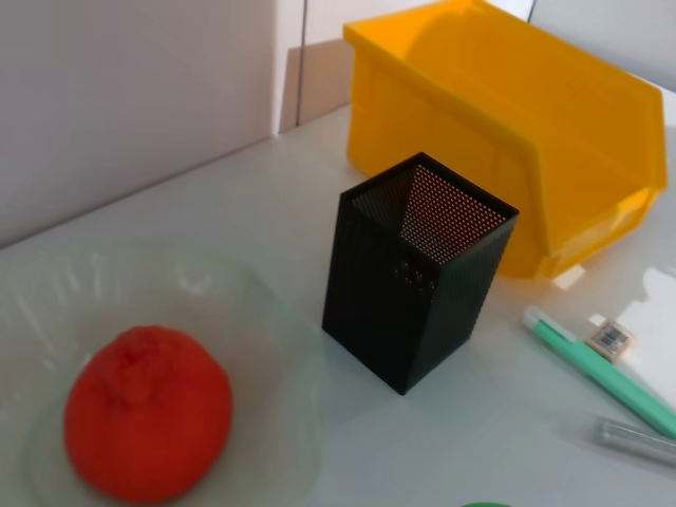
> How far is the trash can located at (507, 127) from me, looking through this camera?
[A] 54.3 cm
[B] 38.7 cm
B
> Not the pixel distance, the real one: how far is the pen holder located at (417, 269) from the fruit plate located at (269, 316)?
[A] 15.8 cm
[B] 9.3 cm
B
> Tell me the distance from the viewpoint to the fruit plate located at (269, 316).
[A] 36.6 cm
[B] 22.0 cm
A
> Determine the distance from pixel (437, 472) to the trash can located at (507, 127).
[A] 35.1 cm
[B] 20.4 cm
B
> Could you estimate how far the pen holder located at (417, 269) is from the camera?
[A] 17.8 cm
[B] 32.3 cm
B
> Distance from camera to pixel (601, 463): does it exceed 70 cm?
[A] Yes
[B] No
B
